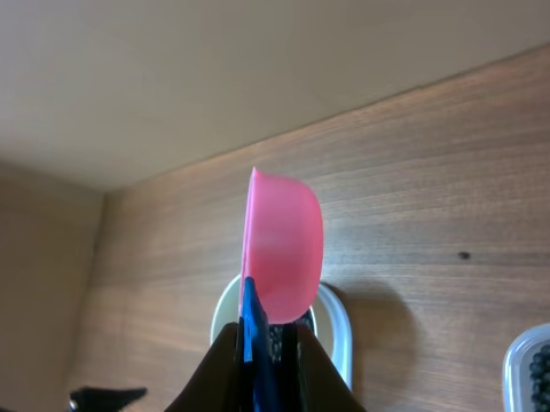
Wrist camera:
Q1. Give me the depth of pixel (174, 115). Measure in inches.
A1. 24.3 in.

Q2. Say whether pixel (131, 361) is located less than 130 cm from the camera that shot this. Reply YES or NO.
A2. YES.

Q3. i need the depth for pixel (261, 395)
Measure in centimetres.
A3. 7.4 cm.

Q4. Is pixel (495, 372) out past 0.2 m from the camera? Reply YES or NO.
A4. YES.

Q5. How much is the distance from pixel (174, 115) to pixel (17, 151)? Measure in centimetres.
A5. 47.6 cm.

